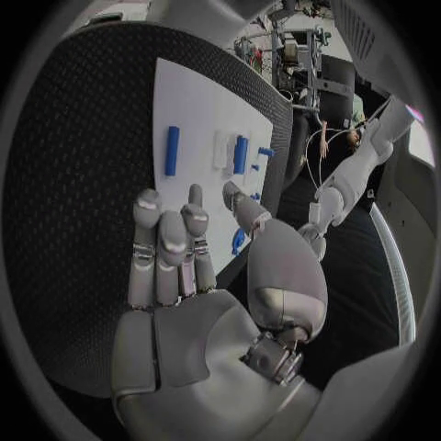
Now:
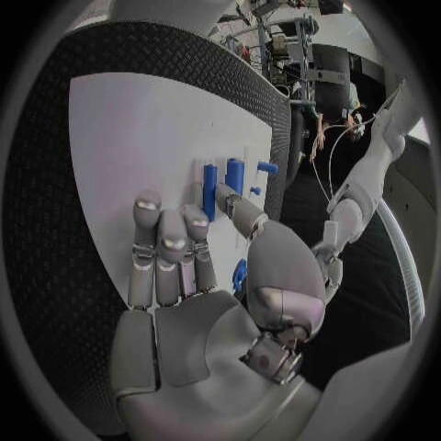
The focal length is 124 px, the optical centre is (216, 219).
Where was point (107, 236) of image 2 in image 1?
[160, 158]
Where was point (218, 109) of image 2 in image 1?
[233, 102]
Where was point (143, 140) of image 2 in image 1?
[190, 109]
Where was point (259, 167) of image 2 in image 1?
[260, 151]
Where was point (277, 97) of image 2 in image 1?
[278, 99]
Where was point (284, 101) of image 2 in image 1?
[285, 103]
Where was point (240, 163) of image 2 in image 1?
[245, 139]
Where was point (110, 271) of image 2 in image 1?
[155, 184]
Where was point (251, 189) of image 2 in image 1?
[252, 166]
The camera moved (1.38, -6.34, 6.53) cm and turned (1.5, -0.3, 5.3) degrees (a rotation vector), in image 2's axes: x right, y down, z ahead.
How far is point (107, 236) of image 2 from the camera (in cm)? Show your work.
In image 1: (160, 158)
Lens distortion: too large to triangulate
Estimated depth ~ 7.9 cm
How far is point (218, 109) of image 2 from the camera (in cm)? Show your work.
In image 1: (233, 102)
Lens distortion: too large to triangulate
Estimated depth ~ 13.6 cm
